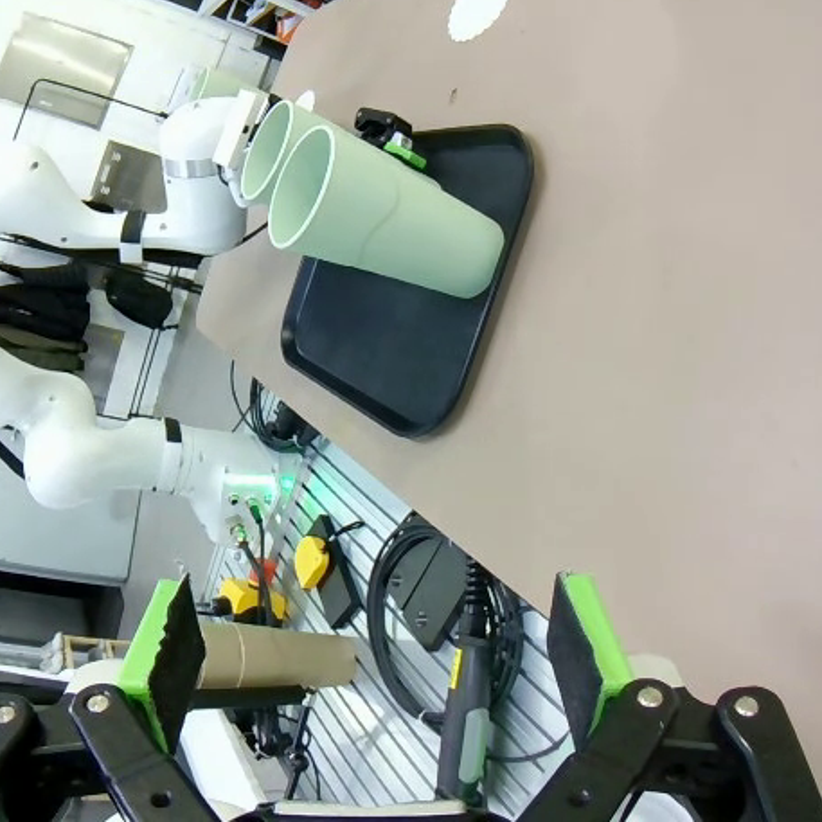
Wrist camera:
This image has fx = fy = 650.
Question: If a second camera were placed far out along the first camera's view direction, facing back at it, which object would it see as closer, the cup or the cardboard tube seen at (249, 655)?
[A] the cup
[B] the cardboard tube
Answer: B

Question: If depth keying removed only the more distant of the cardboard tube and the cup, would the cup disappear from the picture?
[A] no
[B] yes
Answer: A

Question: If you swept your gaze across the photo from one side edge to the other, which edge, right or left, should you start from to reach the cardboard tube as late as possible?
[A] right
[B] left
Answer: A

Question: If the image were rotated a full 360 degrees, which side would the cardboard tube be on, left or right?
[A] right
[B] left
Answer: B

